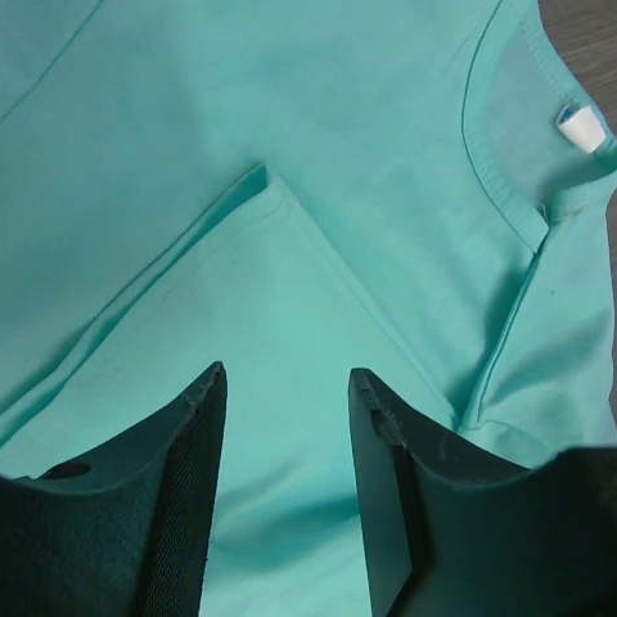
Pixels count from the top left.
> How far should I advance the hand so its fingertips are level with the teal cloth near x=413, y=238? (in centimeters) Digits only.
9.7
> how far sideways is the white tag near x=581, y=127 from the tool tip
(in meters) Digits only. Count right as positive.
+0.148
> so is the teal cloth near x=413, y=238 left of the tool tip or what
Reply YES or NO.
NO
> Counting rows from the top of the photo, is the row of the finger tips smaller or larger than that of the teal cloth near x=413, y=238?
larger
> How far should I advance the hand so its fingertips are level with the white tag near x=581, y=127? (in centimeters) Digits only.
15.4
